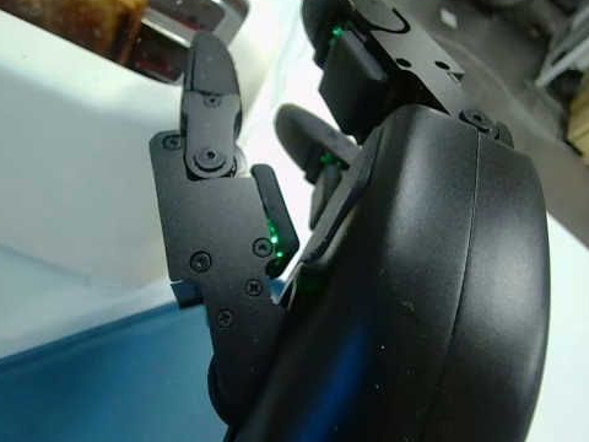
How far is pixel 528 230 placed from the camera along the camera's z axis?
0.068 meters

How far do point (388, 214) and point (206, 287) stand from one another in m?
0.037

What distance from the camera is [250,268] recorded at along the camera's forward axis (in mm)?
75

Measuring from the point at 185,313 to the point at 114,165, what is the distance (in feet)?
0.434

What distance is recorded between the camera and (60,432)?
19.5 cm

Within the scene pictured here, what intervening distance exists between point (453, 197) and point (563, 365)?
0.419 meters

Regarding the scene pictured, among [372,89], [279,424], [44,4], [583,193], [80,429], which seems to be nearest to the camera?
[279,424]

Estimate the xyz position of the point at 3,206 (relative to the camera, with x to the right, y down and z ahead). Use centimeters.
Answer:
(-14.2, -0.7, 17.7)

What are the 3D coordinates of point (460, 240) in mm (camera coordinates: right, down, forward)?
(28, 3, 63)

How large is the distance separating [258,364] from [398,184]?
41 mm

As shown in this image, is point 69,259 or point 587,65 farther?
point 587,65

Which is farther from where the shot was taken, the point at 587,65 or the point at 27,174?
the point at 587,65

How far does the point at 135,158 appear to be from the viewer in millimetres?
135

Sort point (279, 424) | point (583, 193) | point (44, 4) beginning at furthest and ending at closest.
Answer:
point (583, 193) > point (44, 4) > point (279, 424)

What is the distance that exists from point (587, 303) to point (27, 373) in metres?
0.540

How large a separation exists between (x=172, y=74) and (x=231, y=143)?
10.1 cm

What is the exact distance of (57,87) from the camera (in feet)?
0.368

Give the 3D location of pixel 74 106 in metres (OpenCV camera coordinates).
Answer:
(-0.072, -0.037, 0.116)

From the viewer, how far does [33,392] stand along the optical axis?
19.7 centimetres

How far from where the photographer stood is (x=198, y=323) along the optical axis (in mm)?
244

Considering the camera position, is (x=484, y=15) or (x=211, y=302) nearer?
(x=211, y=302)

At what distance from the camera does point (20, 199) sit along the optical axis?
169mm

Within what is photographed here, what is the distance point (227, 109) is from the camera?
0.292 feet
